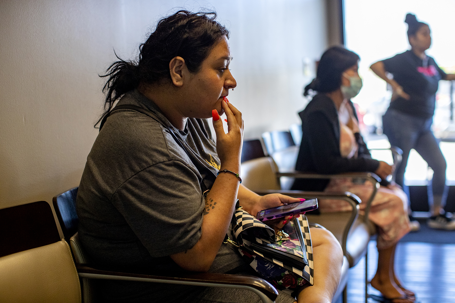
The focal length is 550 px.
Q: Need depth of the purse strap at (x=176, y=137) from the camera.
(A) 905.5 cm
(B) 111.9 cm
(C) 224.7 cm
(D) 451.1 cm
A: (B)
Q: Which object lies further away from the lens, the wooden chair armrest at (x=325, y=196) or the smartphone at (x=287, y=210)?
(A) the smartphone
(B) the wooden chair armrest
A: (B)
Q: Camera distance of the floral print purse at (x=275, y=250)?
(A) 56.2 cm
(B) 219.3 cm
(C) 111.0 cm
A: (C)
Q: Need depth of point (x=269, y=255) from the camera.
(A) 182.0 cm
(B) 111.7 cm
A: (B)
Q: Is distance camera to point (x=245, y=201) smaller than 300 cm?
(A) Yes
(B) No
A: (A)
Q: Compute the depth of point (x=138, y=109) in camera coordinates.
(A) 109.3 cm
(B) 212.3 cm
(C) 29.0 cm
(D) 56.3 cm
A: (A)
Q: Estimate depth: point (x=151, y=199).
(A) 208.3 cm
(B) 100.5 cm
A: (B)
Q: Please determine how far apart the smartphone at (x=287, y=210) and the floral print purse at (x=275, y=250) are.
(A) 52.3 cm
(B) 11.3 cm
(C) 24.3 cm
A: (B)
